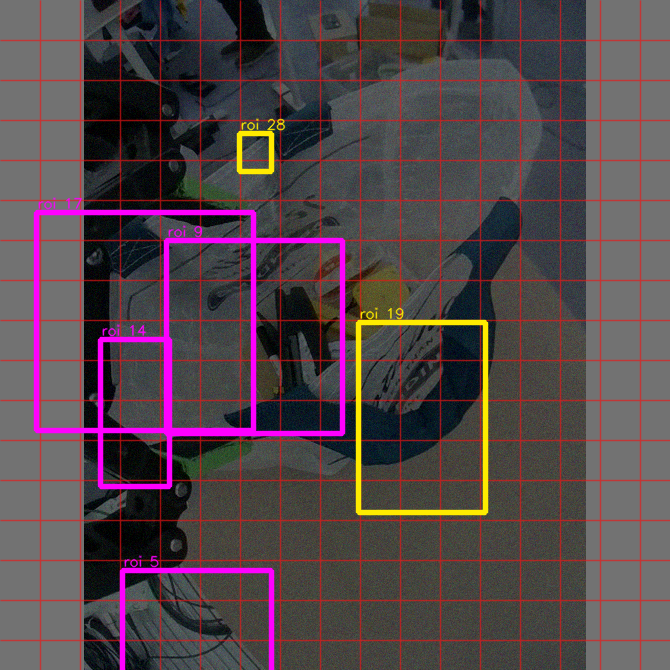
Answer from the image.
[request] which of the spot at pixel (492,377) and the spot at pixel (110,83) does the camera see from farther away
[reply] The spot at pixel (492,377).
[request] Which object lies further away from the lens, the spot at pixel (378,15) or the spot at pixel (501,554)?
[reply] The spot at pixel (378,15).
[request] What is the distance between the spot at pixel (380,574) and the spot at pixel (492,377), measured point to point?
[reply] ~27.0 cm.
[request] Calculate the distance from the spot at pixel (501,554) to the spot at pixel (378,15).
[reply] ~207.5 cm.
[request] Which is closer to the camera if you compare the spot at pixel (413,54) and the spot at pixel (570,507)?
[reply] The spot at pixel (570,507).
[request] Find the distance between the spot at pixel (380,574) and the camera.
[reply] ~38.3 cm.
